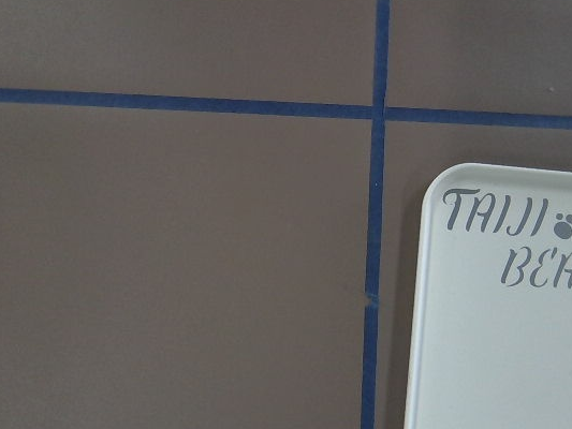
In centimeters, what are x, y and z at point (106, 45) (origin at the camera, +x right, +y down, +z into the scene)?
(-12.7, -12.0, 36.2)

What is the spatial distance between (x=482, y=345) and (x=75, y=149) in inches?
12.76

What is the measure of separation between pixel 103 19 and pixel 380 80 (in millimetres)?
203

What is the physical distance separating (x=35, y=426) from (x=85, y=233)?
141mm

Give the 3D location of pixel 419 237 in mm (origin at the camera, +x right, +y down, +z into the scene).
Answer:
(95, 16, 352)

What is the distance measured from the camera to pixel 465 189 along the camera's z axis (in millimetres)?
359

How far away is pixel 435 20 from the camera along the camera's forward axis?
1.197 ft

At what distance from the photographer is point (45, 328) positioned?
357 millimetres

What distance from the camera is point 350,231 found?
361 millimetres

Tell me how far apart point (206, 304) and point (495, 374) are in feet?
0.707

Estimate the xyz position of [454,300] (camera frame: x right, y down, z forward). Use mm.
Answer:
(122, 63, 357)

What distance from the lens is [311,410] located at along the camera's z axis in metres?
0.357

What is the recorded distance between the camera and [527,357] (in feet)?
1.167

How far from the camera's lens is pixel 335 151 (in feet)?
1.187

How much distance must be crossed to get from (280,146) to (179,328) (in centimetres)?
14.9

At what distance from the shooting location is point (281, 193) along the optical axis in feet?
1.184

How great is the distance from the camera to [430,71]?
364 mm

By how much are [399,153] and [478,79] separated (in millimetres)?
80
